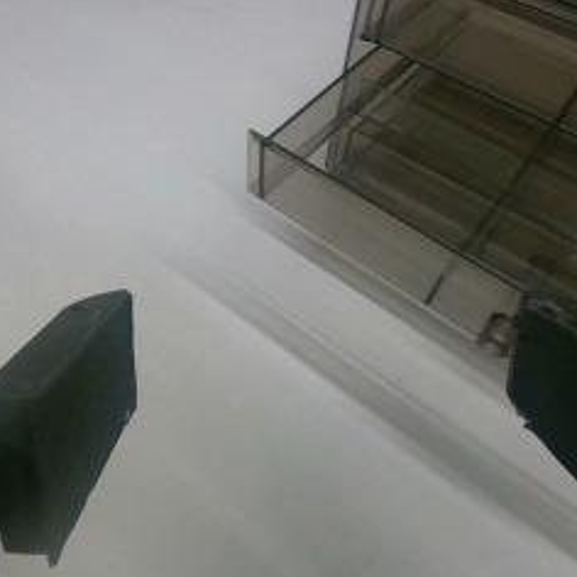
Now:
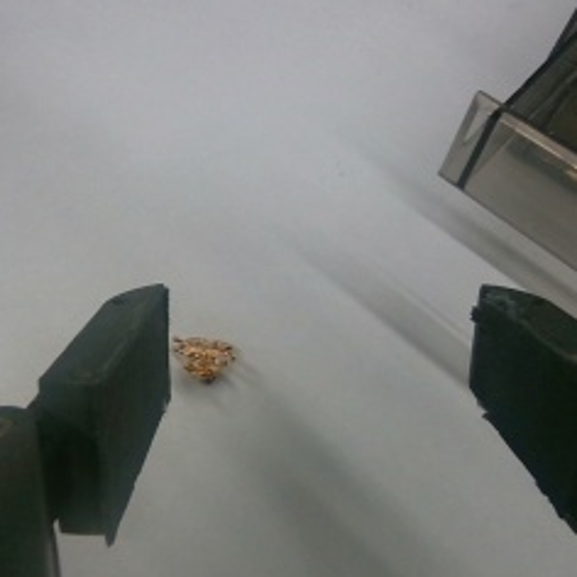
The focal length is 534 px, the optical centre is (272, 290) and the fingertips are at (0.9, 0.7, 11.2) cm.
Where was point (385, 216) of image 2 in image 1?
[220, 222]
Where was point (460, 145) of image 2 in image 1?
[251, 168]
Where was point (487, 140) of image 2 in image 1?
[264, 165]
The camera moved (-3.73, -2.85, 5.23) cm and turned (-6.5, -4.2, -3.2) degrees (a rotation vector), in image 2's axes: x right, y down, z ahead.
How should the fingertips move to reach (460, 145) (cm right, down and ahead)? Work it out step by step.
In image 1: (251, 168)
Lens distortion: small
Corrected for the turn = (251, 168) rotated by (6.5, 4.2, 3.2) degrees = (299, 102)
Shift in x = 299 - 460 = -161 px
Pixels from centre = 299 - 272 = 27 px
Depth = (focal length * move right - pixels from centre * move ahead) / shift = (534 * (-3.73) - 27 * 5.23) / (-161) = (-1991.82 - 141.21) / (-161) = -2133.03 / (-161) = 13.2 cm
Right of the camera = (x - centre x) * depth / focal length = (460 - 272) * 13.2 / 534 = 4.6 cm
Down from the camera = (y - centre y) * depth / focal length = (145 - 290) * 13.2 / 534 = -3.6 cm
From the fingertips = (right, down, depth) - fingertips = (4.6, -3.6, 13.2) - (0.9, 0.7, 11.2) = (3.7, -4.3, 2.0) cm
Between the fingers? no
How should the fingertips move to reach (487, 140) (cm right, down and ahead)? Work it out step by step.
In image 1: (264, 165)
Lens distortion: small
Corrected for the turn = (264, 165) rotated by (6.5, 4.2, 3.2) degrees = (313, 100)
Shift in x = 313 - 487 = -174 px
Pixels from centre = 313 - 272 = 41 px
Depth = (focal length * move right - pixels from centre * move ahead) / shift = (534 * (-3.73) - 41 * 5.23) / (-174) = (-1991.82 - 214.43) / (-174) = -2206.25 / (-174) = 12.7 cm
Right of the camera = (x - centre x) * depth / focal length = (487 - 272) * 12.7 / 534 = 5.1 cm
Down from the camera = (y - centre y) * depth / focal length = (140 - 290) * 12.7 / 534 = -3.6 cm
From the fingertips = (right, down, depth) - fingertips = (5.1, -3.6, 12.7) - (0.9, 0.7, 11.2) = (4.2, -4.3, 1.5) cm
Between the fingers? no
